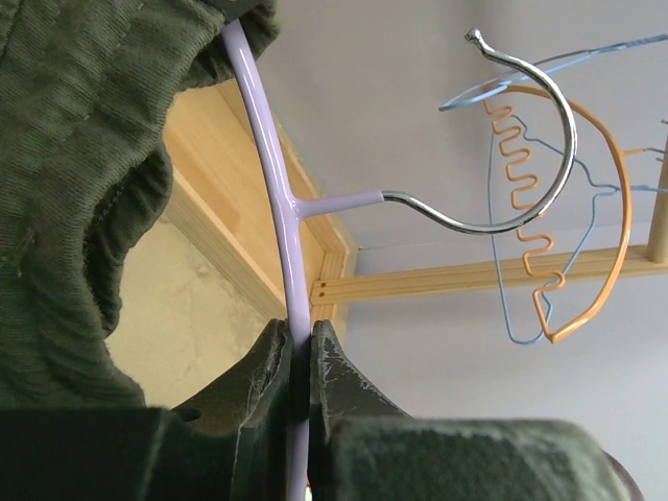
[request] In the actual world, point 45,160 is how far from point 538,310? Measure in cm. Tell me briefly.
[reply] The distance from point 45,160 to point 538,310 is 44.4 cm.
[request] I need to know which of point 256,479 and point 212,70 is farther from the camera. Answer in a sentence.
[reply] In terms of distance to the camera, between point 256,479 and point 212,70 the larger belongs to point 212,70.
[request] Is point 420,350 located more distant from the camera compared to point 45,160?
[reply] yes
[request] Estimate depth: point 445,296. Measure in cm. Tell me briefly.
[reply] Along the camera's viewing axis, point 445,296 is 100.7 cm out.
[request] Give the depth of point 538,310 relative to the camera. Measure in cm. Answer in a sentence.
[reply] From the viewpoint of this photo, point 538,310 is 44.7 cm away.
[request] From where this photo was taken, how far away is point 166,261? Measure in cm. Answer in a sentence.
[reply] Seen from the camera, point 166,261 lies at a depth of 53.3 cm.
